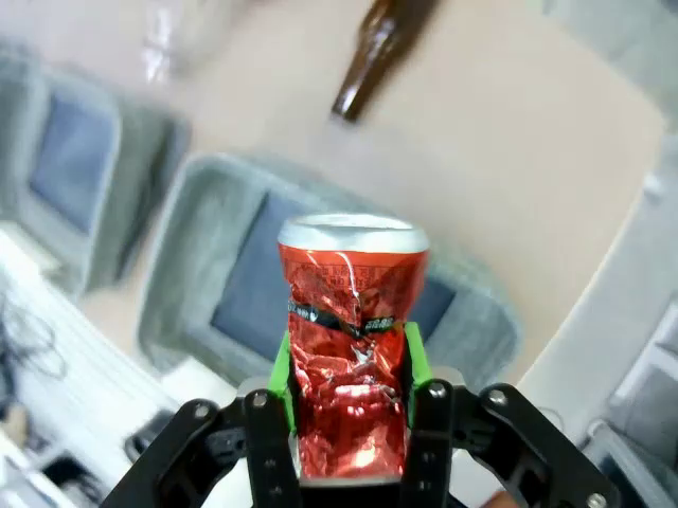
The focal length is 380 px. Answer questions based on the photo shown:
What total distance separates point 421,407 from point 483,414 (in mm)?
20

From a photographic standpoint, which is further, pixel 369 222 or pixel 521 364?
pixel 521 364

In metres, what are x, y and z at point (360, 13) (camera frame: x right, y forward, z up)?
(0.018, 0.340, 0.256)

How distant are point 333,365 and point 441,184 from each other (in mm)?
270

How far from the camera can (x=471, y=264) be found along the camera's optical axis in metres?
0.351

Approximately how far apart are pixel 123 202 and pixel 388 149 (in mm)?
263

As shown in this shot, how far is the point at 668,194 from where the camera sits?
39.68 inches

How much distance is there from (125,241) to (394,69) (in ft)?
1.099

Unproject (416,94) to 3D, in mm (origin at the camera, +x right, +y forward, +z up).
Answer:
(70, 343, 160)

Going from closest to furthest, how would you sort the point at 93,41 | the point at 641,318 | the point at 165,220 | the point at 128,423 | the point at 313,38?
1. the point at 165,220
2. the point at 313,38
3. the point at 93,41
4. the point at 128,423
5. the point at 641,318

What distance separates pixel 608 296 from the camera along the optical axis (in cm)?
108.9

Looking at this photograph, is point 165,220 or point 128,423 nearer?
point 165,220

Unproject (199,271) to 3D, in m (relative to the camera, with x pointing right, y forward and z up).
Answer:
(-0.148, 0.377, -0.011)

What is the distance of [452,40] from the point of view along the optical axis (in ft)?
1.083

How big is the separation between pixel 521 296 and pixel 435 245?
10.1 cm

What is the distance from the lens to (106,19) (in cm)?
38.9

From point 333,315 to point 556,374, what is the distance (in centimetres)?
130.8

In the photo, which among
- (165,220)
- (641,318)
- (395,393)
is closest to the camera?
(395,393)

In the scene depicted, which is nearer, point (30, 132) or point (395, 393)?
point (395, 393)

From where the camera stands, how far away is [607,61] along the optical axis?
0.303 metres

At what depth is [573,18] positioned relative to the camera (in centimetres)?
30.4

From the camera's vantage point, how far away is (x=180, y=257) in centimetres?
34.8

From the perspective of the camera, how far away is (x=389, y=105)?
34.8 centimetres
